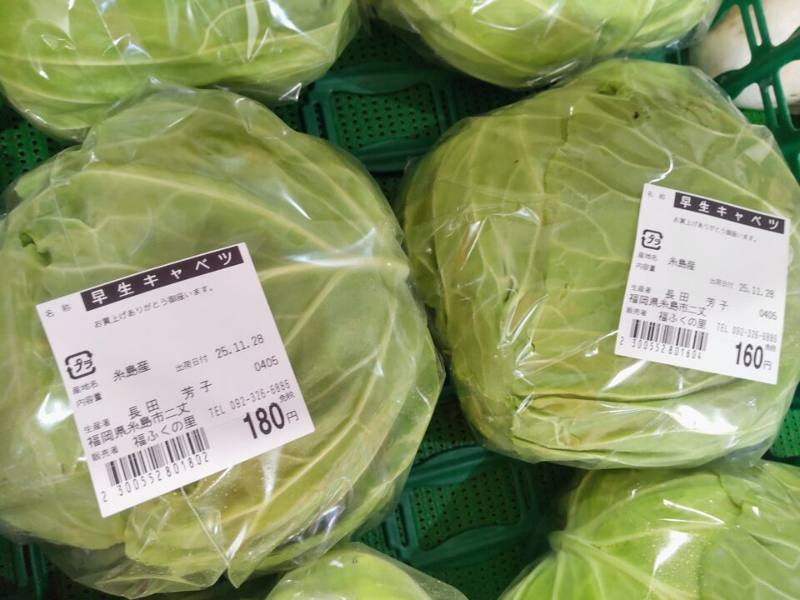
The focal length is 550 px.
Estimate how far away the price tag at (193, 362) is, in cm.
14.2
